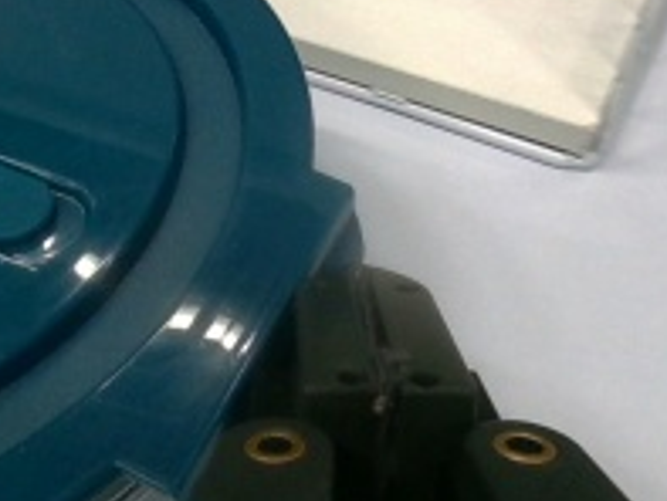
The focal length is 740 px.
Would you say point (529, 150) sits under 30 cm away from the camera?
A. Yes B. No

A. Yes

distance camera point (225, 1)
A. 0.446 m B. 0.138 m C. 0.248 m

B. 0.138 m

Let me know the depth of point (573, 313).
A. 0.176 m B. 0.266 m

A. 0.176 m

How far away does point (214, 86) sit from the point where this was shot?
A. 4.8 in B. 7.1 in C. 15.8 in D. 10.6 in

A. 4.8 in

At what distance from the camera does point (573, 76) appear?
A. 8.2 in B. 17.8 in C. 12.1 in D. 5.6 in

A. 8.2 in

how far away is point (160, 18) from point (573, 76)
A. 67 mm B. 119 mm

B. 119 mm

